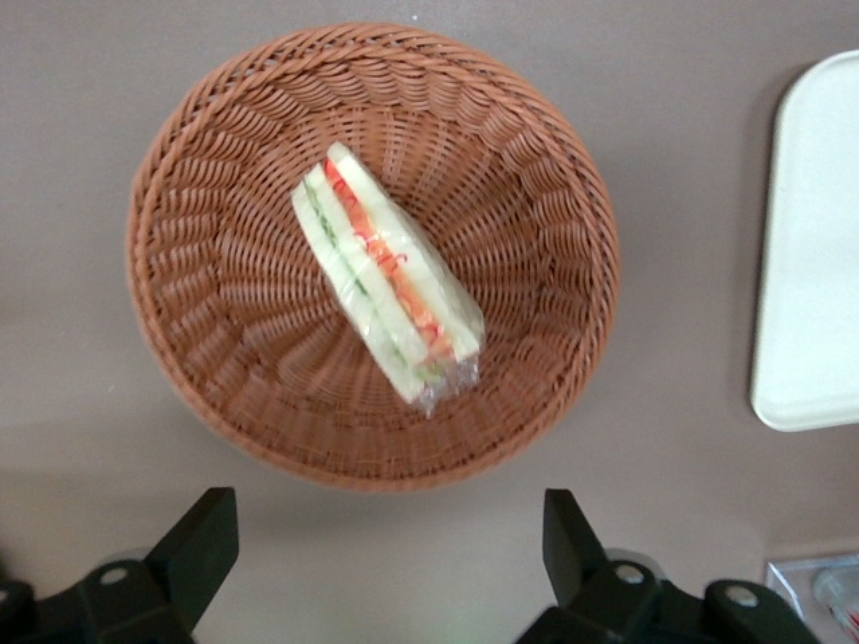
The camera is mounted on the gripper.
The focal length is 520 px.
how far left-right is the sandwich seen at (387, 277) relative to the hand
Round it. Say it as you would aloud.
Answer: one centimetre to the left
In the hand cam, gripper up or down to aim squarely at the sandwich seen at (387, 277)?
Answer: up
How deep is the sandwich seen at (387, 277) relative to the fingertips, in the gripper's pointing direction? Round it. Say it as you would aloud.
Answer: eleven centimetres
